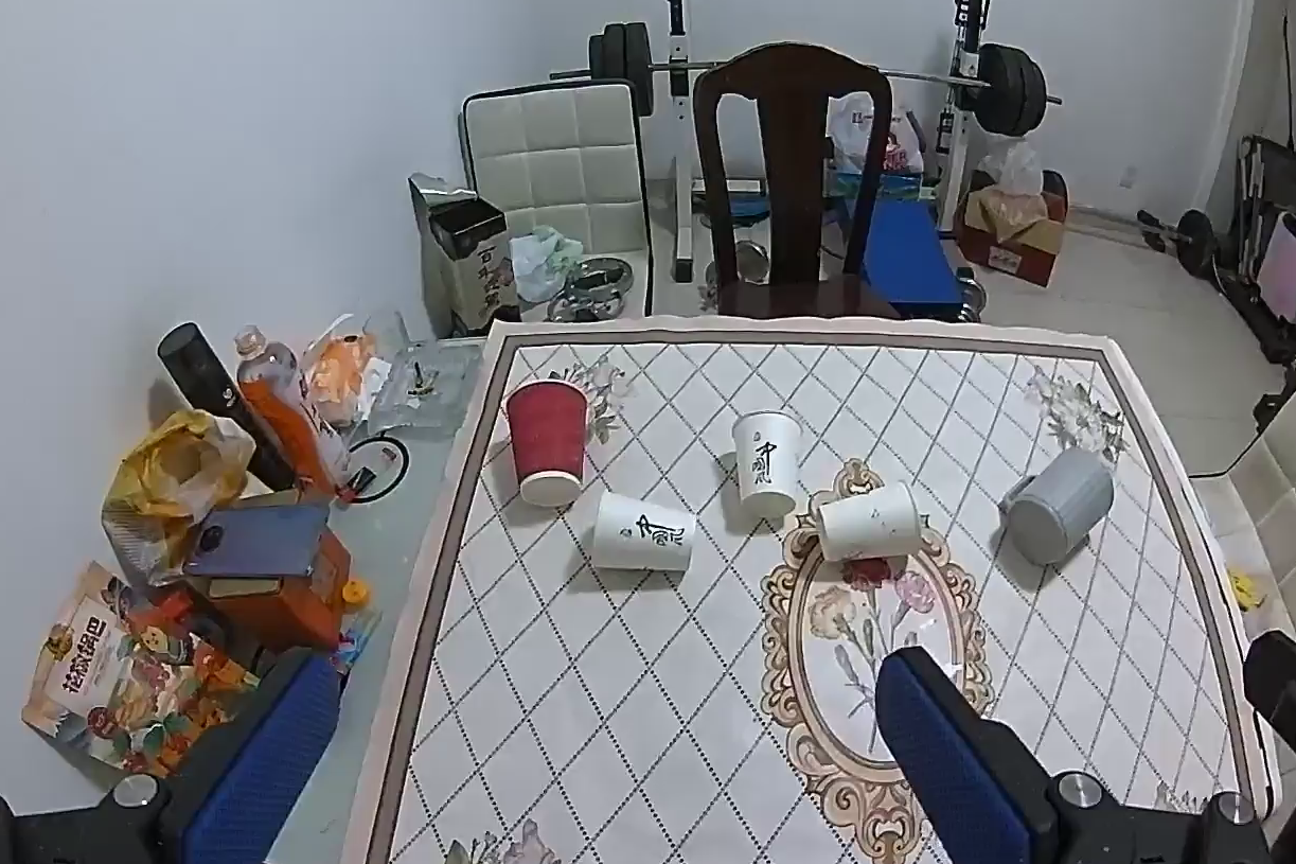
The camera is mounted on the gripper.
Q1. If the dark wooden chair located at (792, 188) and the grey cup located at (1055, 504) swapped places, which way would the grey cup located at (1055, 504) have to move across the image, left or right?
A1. left

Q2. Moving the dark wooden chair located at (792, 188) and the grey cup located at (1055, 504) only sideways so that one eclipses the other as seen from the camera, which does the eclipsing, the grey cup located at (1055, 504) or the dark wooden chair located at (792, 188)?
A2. the grey cup

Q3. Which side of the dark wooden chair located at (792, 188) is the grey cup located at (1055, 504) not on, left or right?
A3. left

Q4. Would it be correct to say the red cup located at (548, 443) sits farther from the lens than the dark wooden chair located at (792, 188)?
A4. no

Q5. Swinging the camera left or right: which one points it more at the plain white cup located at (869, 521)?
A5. right

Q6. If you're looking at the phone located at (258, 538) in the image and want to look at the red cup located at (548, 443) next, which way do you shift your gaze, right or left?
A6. right

